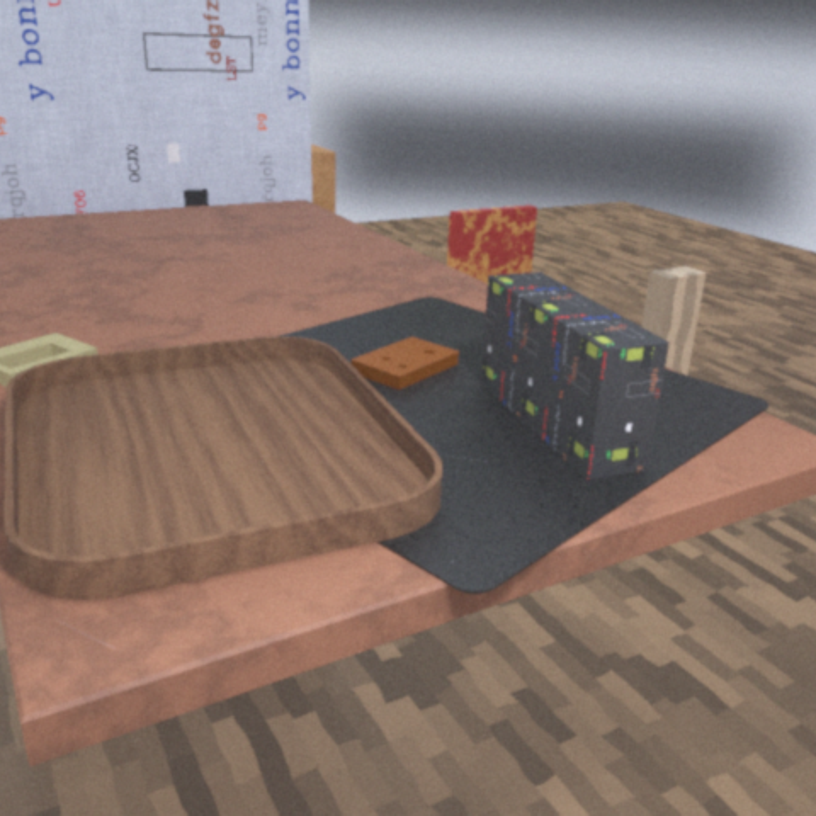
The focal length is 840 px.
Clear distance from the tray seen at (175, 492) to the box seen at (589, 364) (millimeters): 97
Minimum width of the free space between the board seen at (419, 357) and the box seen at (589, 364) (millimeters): 41
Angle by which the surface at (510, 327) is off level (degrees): 90
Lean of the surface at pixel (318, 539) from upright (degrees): 0
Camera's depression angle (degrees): 24
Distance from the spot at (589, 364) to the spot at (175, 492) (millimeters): 268
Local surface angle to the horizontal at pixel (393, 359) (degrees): 0
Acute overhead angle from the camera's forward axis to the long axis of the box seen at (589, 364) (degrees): 21
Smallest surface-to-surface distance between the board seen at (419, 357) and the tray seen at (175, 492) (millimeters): 13
